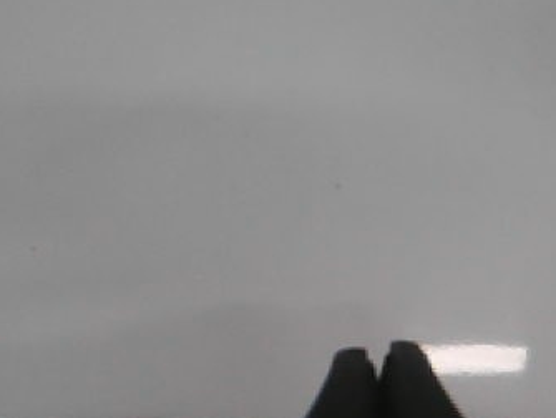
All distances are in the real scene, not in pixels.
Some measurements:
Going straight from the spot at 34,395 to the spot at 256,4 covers 9.2 cm.
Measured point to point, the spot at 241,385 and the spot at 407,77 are 7.3 cm apart.
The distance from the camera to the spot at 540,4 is 17.2 cm.
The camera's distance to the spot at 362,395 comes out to 9.7 cm.
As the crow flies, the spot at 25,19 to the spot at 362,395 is 12.1 cm.
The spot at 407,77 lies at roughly 17.3 cm from the camera.
